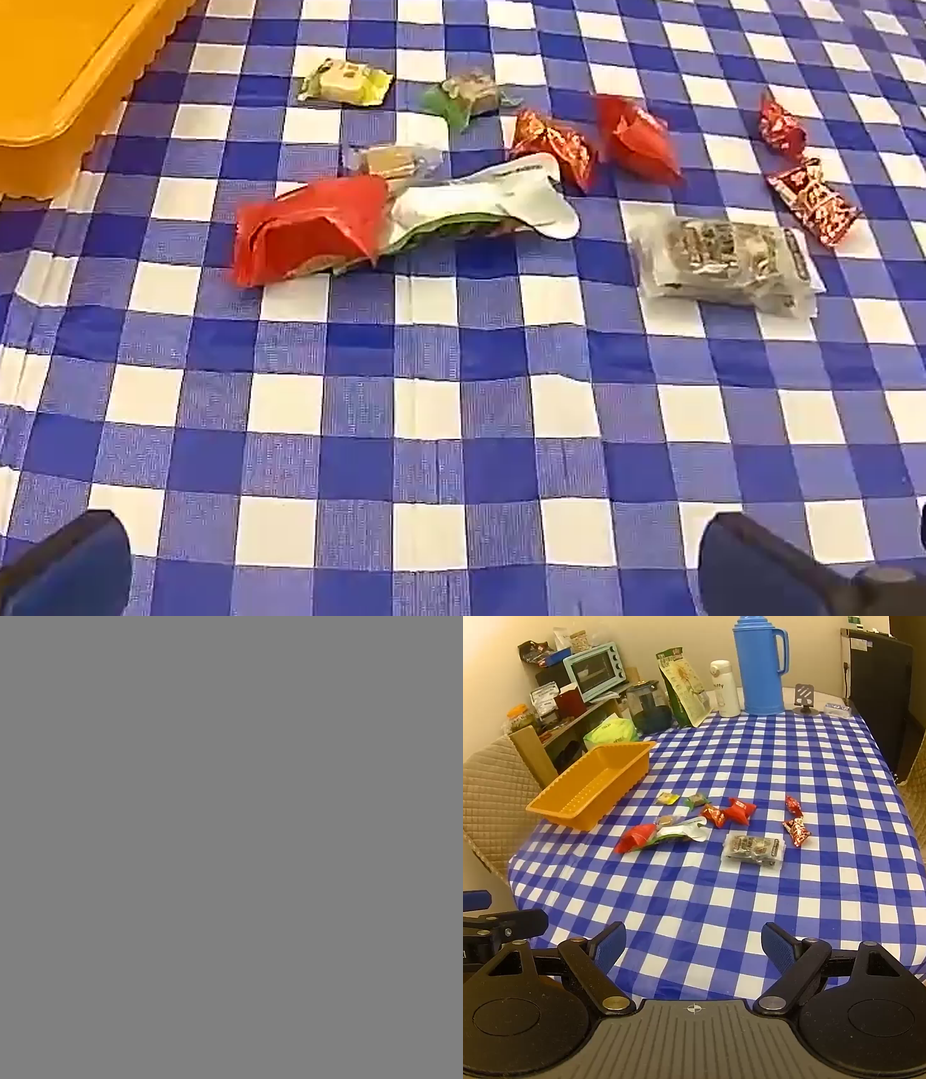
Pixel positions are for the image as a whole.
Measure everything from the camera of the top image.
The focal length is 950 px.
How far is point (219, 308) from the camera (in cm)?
39.2
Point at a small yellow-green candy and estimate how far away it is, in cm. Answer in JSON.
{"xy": [345, 80], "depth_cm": 47.8}
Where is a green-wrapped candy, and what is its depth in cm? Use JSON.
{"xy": [465, 97], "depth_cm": 47.2}
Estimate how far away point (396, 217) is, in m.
0.409
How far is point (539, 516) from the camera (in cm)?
33.9
